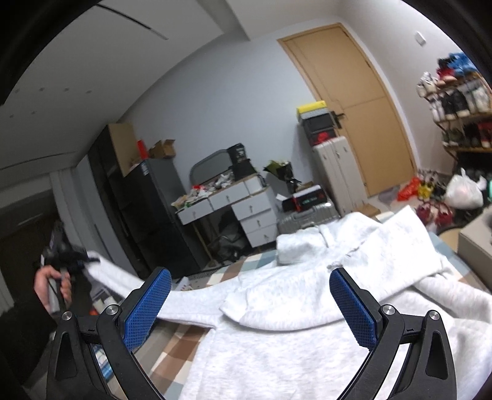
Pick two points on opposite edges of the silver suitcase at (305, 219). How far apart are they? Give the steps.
Real span ≈ 43.9 cm
Opposite edges: (278, 230), (335, 208)
Apparent span = √((335 - 278)² + (230 - 208)²) = 61 px
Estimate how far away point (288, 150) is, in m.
1.79
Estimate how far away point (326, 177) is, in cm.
138.7
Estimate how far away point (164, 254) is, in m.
1.97
